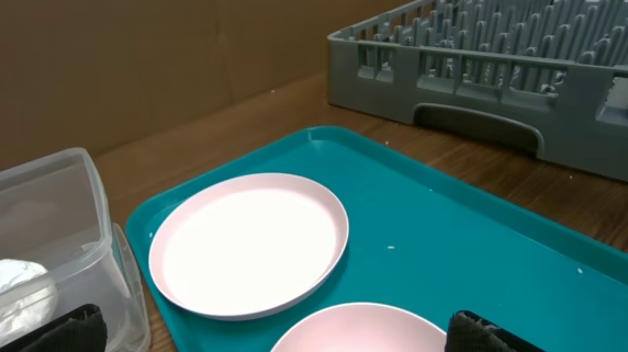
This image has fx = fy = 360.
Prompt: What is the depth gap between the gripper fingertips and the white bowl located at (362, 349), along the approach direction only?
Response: around 9.1 centimetres

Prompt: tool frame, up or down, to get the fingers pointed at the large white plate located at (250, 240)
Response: down

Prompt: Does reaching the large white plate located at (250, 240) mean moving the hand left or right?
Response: left

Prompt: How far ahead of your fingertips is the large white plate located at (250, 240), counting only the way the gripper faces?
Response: around 22.4 centimetres

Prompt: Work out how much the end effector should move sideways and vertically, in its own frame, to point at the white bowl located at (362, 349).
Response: right: 5.5 centimetres and down: 11.4 centimetres

